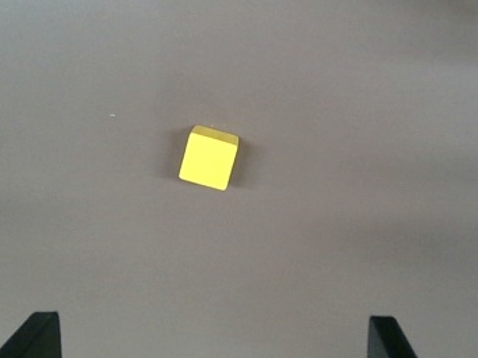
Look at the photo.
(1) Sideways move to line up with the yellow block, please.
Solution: 2.9 centimetres to the left
